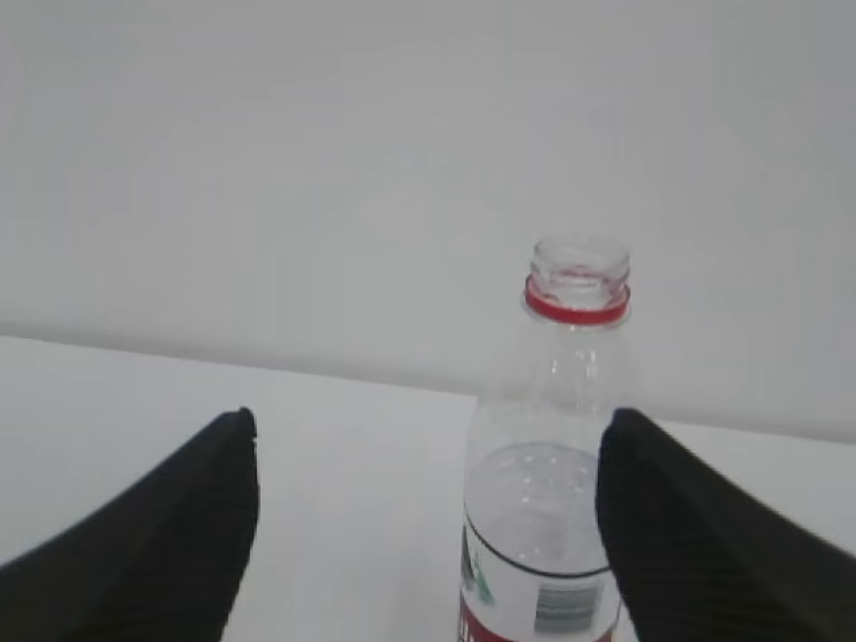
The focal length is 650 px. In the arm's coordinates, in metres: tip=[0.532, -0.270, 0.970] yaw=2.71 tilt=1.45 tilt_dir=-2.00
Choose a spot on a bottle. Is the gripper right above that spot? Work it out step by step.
Bottle: pixel (555, 456)
Going straight down, the gripper lands: below the picture
Error right in the picture: about 0.045 m
Error up in the picture: about 0.062 m
Picture right, in the arm's axes = (cos(yaw), sin(yaw)) = (cos(2.71), sin(2.71)) = (-0.908, 0.418)
Picture up, in the arm's axes = (-sin(yaw), cos(yaw)) = (-0.418, -0.908)
Move = error right * picture right + error up * picture up = 0.045 * (-0.908, 0.418) + 0.062 * (-0.418, -0.908) = (-0.067, -0.037) m
New position = tip + move = (0.532, -0.270) + (-0.067, -0.037) = (0.465, -0.307) m
Distance to move = sqrt((-0.067)^2 + (-0.037)^2) = 0.077 m
Lined up (within 0.02 m)? 0.077 >= 0.02, so no
